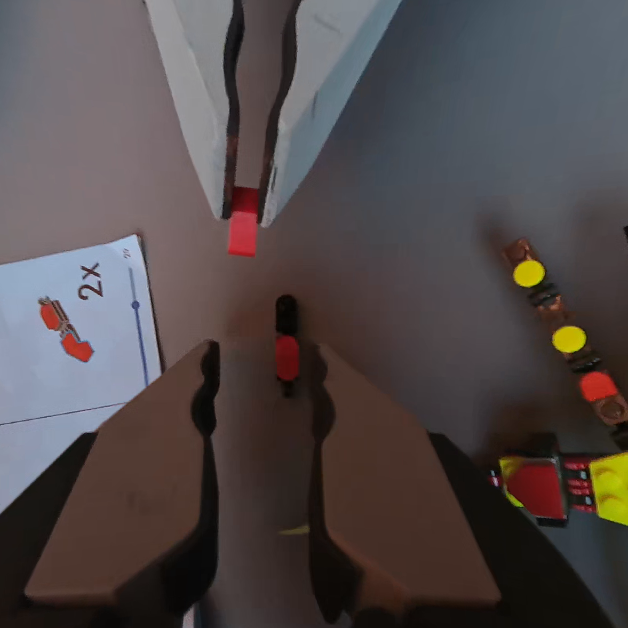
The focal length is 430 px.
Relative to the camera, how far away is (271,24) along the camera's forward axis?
0.629 feet

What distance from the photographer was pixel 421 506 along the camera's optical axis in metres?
0.075

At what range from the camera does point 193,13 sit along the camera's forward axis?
0.335 feet

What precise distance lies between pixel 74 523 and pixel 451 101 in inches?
7.52

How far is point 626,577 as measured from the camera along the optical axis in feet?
0.487

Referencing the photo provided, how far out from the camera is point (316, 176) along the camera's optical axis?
0.178 m

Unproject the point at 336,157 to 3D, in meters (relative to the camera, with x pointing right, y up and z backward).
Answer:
(0.006, 0.057, -0.180)

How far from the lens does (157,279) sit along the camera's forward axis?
6.48 inches

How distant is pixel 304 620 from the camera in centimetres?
13.7

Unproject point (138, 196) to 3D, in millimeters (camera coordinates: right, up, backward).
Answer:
(-71, 44, -172)

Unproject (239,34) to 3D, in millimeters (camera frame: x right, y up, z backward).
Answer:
(-19, 62, -110)

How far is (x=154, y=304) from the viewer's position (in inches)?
6.39

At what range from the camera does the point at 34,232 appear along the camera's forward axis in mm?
166
